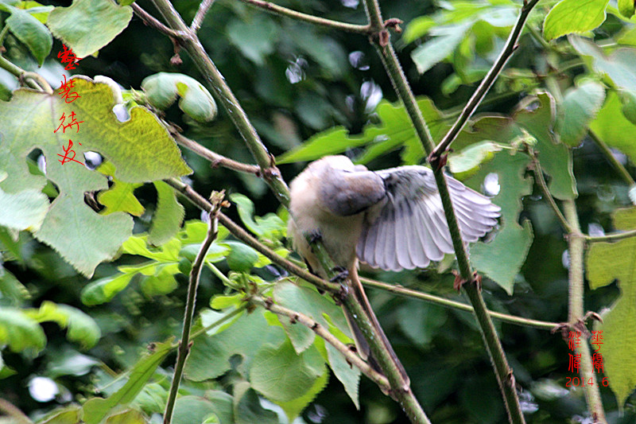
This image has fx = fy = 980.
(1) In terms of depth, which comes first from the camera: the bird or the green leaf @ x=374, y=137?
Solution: the green leaf
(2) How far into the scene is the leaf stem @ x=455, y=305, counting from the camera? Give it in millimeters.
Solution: 420 millimeters
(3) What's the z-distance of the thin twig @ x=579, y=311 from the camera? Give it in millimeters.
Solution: 409 millimeters
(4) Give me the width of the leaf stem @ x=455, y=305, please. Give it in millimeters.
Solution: 3 millimeters
